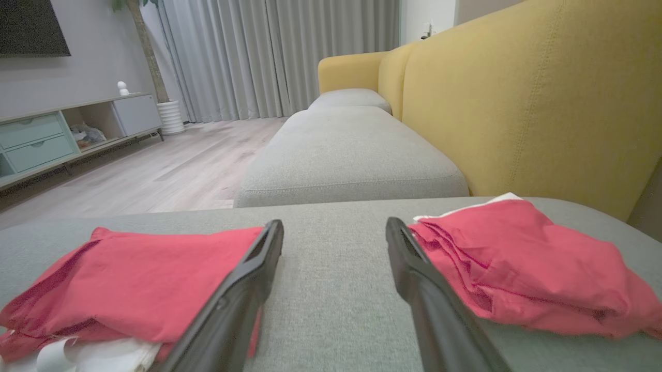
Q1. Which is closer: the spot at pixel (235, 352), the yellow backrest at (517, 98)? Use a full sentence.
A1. Checking the spot at pixel (235, 352) against the yellow backrest at (517, 98), the one with less depth is the spot at pixel (235, 352).

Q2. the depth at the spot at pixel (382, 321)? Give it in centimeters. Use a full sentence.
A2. The camera is separated from the spot at pixel (382, 321) by 19.7cm.

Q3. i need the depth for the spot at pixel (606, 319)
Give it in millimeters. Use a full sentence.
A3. The range from the camera to the spot at pixel (606, 319) is 160mm.

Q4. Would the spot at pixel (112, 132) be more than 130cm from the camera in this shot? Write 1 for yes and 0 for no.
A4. 1

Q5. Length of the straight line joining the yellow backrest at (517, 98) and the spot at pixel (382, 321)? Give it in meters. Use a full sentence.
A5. The yellow backrest at (517, 98) and the spot at pixel (382, 321) are 0.484m apart.

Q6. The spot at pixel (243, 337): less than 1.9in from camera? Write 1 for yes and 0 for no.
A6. 0

